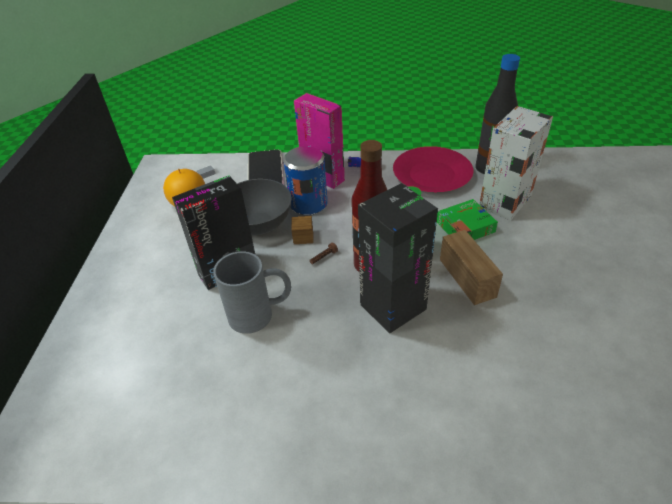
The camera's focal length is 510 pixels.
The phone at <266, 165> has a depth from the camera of 108.7 cm.
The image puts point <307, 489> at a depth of 60.6 cm.
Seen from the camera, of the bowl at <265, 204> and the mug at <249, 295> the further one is the bowl.
